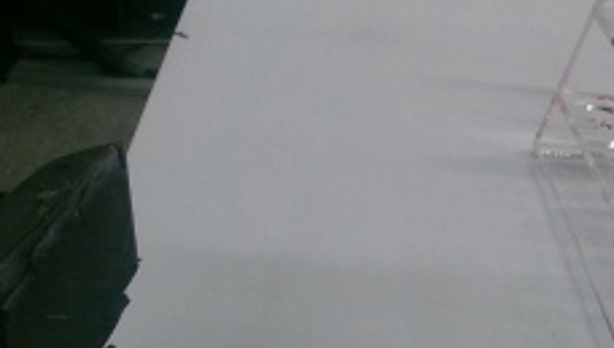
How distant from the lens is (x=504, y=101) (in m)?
0.279

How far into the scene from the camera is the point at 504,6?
1.158 ft

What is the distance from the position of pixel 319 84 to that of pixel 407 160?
0.203ft

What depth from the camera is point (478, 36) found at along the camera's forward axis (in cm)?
32.4

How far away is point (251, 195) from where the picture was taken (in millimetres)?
220

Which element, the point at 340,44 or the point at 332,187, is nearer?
the point at 332,187

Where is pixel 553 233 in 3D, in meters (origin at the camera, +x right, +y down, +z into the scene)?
(0.093, 0.022, 0.219)

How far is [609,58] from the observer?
1.048 ft

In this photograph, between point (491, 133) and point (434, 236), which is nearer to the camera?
point (434, 236)

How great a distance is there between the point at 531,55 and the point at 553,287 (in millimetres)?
159

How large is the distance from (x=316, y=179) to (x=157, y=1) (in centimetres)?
129.9

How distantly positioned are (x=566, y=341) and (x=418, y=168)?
86 mm

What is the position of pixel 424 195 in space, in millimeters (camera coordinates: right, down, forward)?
(46, 8, 228)

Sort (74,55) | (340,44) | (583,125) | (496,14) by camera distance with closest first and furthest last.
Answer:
(583,125) < (340,44) < (496,14) < (74,55)

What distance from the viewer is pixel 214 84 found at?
10.62 inches

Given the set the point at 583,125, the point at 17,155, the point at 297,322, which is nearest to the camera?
the point at 297,322

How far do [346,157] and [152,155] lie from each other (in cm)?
7.7

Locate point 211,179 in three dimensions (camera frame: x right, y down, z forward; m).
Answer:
(-0.036, 0.002, 0.225)

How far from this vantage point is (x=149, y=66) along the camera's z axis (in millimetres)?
1392

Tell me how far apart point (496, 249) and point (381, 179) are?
52 millimetres

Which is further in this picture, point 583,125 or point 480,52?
point 480,52

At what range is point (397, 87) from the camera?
0.920ft

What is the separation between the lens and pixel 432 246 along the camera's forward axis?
0.209 metres
